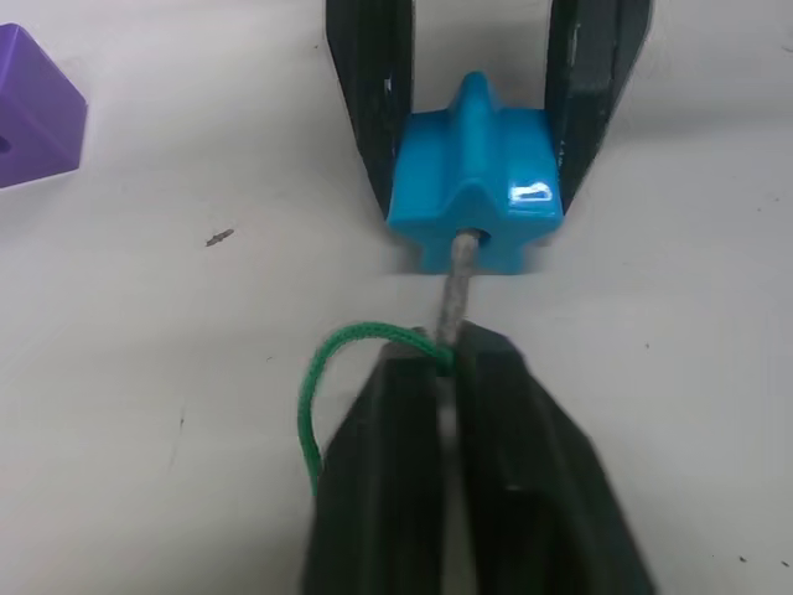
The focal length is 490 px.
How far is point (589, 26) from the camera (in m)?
0.084
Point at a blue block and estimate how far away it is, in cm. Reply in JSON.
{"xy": [473, 186], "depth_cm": 8.7}
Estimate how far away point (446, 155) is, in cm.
9.6
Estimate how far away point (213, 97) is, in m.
0.150
